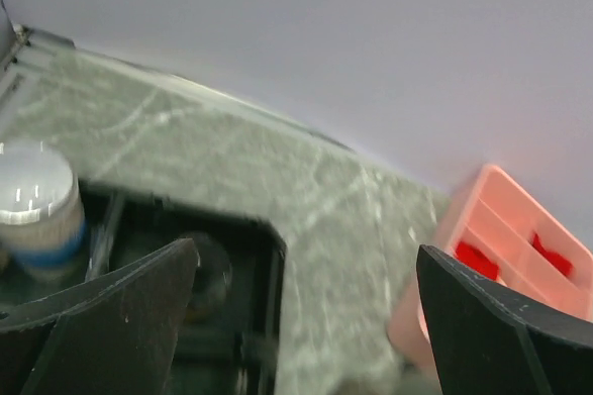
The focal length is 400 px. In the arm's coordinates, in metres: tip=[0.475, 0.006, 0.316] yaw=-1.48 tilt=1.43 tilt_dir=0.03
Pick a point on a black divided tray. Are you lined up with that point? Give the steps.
Black divided tray: at (218, 394)
Spot straight below the gripper: (202, 349)
Offset right in the image ≈ 0.034 m
Offset up in the image ≈ -0.026 m
Image right, in the arm's axes = (cos(yaw), sin(yaw)) = (cos(-1.48), sin(-1.48)) = (0.091, -0.996)
Image up, in the arm's axes = (-sin(yaw), cos(yaw)) = (0.996, 0.091)
Move = offset right × image right + offset up × image up = 0.034 × (0.091, -0.996) + (-0.026) × (0.996, 0.091) = (-0.023, -0.036) m
Target = tip + move = (0.475, 0.006) + (-0.023, -0.036) = (0.452, -0.030) m
Length of the move = √((-0.023)² + (-0.036)²) = 0.043 m
Lined up (within 0.02 m)? 0.043 ≥ 0.02, so no
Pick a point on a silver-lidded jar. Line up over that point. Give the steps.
Silver-lidded jar: at (41, 207)
Spot straight below the gripper: (202, 349)
Offset right in the image ≈ -0.125 m
Offset up in the image ≈ 0.062 m
Image right, in the arm's axes = (cos(yaw), sin(yaw)) = (cos(-1.48), sin(-1.48)) = (0.091, -0.996)
Image up, in the arm's axes = (-sin(yaw), cos(yaw)) = (0.996, 0.091)
Move = offset right × image right + offset up × image up = -0.125 × (0.091, -0.996) + 0.062 × (0.996, 0.091) = (0.050, 0.130) m
Target = tip + move = (0.475, 0.006) + (0.050, 0.130) = (0.525, 0.136) m
Length of the move = √(0.050² + 0.130²) = 0.139 m
Lined up to begin with (within 0.02 m)? 0.139 ≥ 0.02, so no
